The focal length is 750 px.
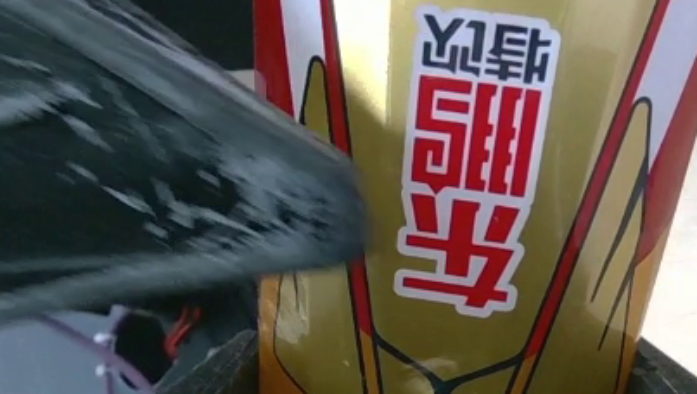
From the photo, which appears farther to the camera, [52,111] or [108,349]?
[108,349]

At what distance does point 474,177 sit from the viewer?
9.1 cm

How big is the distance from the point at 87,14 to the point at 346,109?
2.9 centimetres

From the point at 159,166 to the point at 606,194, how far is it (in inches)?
2.09

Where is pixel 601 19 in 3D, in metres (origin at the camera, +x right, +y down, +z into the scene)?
(0.029, -0.020, 0.084)

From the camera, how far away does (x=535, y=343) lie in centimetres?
9.8

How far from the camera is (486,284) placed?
9.5cm

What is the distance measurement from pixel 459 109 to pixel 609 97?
0.018 meters

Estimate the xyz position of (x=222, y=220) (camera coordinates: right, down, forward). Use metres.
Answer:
(-0.014, 0.003, 0.085)

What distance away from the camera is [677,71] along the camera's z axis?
8.8cm

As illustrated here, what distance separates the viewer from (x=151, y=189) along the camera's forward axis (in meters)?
0.085

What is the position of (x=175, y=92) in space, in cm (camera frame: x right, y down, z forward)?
(-1.7, -1.0, 8.0)

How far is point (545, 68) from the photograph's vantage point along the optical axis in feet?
0.280

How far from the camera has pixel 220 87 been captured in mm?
82

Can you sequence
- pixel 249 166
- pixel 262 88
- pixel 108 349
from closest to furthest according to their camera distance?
pixel 249 166
pixel 262 88
pixel 108 349

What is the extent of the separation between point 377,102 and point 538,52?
0.064 feet

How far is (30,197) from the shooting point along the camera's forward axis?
8.8 centimetres

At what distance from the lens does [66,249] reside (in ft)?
0.294

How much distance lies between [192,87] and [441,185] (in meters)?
0.031

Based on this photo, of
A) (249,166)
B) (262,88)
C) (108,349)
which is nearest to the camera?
(249,166)

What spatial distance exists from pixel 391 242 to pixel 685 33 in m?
0.044

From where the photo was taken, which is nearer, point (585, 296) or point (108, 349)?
point (585, 296)

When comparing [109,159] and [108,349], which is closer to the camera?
[109,159]
